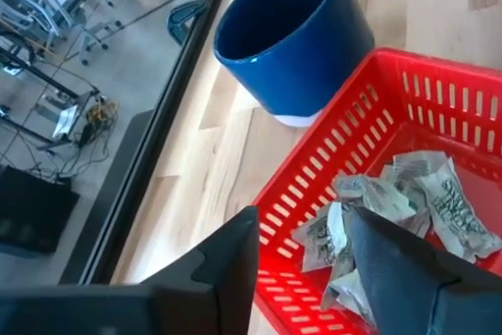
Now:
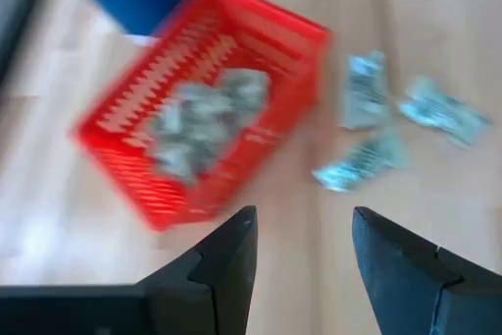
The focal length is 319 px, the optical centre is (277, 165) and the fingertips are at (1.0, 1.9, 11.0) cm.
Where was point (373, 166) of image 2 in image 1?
out of view
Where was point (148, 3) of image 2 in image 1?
[309, 82]
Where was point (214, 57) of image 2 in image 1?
[375, 138]
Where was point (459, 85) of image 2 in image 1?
out of view
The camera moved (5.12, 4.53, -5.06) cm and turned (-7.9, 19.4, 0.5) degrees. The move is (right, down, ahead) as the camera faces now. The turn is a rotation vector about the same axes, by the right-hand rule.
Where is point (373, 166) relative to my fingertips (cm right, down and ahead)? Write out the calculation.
In image 1: out of view, so can't triangulate
Depth: about 20.1 cm
Right of the camera = (x - centre x) * depth / focal length = (373 - 277) * 20.1 / 319 = 6.0 cm
Down from the camera = (y - centre y) * depth / focal length = (166 - 165) * 20.1 / 319 = 0.1 cm
From the fingertips = (right, down, depth) - fingertips = (6.0, 0.1, 20.1) - (1.0, 1.9, 11.0) = (5.0, -1.8, 9.1) cm
Would the fingertips close on that exact spot? no
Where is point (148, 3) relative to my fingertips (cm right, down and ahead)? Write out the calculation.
In image 1: (309, 82)
Lens distortion: small
Corrected for the turn = (309, 82) rotated by (7.9, -19.4, -0.5) degrees = (197, 30)
Shift in x = 197 - 148 = 49 px
Pixels from centre = 197 - 277 = -80 px
Depth = (focal length * move right - pixels from centre * move ahead) / shift = (319 * 5.12 - (-80) * (-5.06)) / 49 = (1633.28 - 404.8) / 49 = 1228.48 / 49 = 25.1 cm
Right of the camera: about -10.3 cm
Down from the camera: about -12.9 cm
From the fingertips = (right, down, depth) - fingertips = (-10.3, -12.9, 25.1) - (1.0, 1.9, 11.0) = (-11.3, -14.8, 14.1) cm
Would the fingertips close on that exact spot? no
